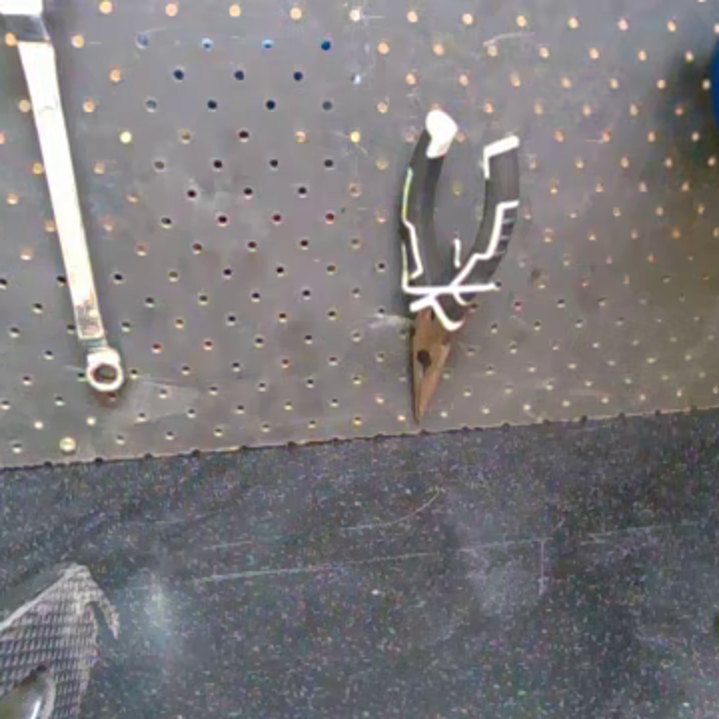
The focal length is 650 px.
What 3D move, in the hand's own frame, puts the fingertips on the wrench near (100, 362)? You'd move 16.0 centimetres left, 7.1 centimetres down and 20.9 centimetres forward.
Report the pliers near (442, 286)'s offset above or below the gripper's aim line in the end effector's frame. The TCP, moving up or down in the gripper frame to center on the pliers near (442, 286), needs to go 3.6 centimetres down.
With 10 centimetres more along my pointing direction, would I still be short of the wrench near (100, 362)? Yes.
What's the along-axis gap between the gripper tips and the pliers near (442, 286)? About 23.3 centimetres.
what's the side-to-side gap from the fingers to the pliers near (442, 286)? 0.9 centimetres right or so.
